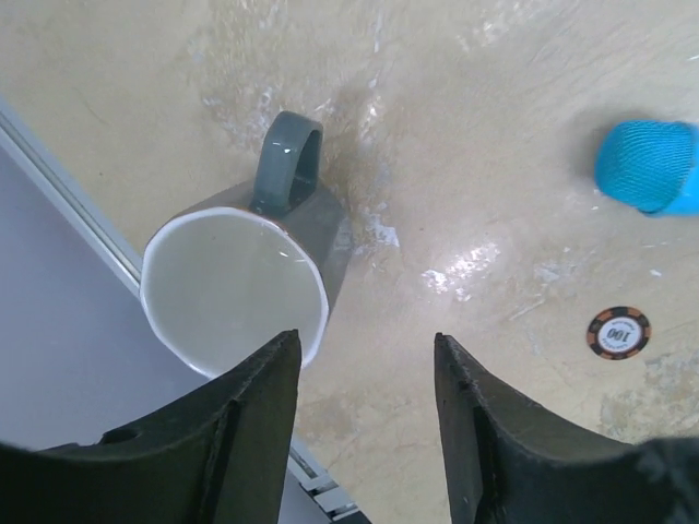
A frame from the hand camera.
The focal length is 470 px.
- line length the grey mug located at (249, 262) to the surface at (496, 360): 20 cm.
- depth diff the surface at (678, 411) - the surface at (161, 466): 25 cm.
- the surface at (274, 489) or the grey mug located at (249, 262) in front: The surface at (274, 489).
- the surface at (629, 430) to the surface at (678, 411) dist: 4 cm.
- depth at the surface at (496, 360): 32 cm.
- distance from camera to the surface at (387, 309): 32 cm.
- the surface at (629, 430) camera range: 32 cm.
